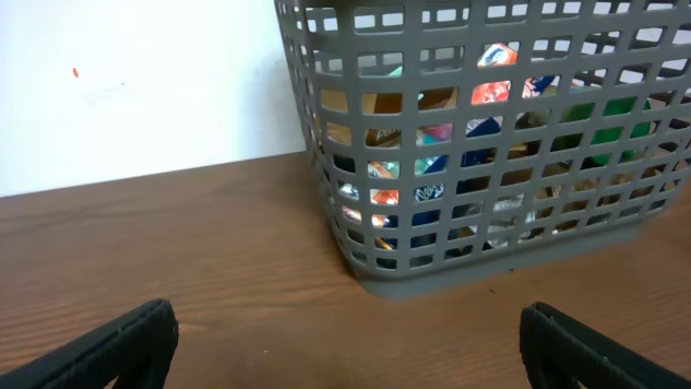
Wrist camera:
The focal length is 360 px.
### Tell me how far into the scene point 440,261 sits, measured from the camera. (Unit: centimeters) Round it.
30 cm.

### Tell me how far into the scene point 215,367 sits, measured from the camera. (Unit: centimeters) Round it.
28 cm.

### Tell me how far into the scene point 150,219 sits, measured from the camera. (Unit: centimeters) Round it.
47 cm.

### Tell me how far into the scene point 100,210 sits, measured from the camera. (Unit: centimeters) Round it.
49 cm.

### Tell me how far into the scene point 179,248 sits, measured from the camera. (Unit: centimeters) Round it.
41 cm.

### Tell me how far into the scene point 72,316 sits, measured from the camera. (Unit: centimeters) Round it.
33 cm.

